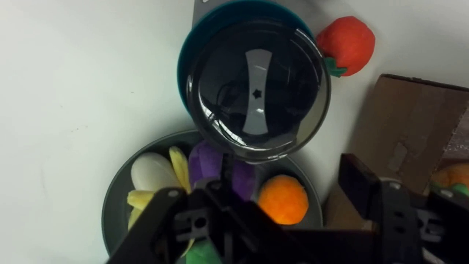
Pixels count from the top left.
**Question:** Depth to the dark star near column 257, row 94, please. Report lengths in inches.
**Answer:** In camera coordinates, the dark star near column 257, row 94 has a depth of 8 in.

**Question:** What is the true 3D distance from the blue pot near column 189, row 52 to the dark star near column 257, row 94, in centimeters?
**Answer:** Measured point to point, the blue pot near column 189, row 52 and the dark star near column 257, row 94 are 6 cm apart.

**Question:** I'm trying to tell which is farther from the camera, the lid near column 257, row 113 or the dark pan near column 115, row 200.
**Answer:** Of the lid near column 257, row 113 and the dark pan near column 115, row 200, the one farther from the camera is the dark pan.

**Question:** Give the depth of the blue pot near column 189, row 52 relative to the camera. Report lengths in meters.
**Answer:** The depth of the blue pot near column 189, row 52 is 0.21 m.

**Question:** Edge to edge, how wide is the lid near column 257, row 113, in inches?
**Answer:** From the image, the width of the lid near column 257, row 113 is estimated at 4 in.

